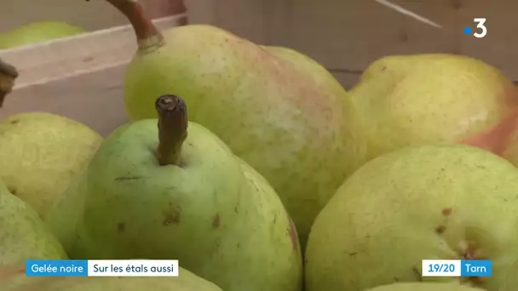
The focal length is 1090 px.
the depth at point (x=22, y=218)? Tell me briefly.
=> In camera coordinates, point (x=22, y=218) has a depth of 35.4 centimeters.
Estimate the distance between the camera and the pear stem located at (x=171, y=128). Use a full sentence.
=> The z-distance from the camera to the pear stem located at (x=171, y=128) is 33.2 centimeters.
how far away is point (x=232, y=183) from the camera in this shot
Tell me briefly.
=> From the lens, point (x=232, y=183) is about 35.9 centimeters away.
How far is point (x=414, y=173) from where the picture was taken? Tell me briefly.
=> The camera is separated from point (x=414, y=173) by 38.1 centimeters.
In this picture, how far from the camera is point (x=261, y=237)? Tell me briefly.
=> Point (x=261, y=237) appears at a camera distance of 37.3 centimeters.
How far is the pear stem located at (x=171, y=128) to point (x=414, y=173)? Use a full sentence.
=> The straight-line distance between the pear stem located at (x=171, y=128) and point (x=414, y=173) is 9.6 centimeters.
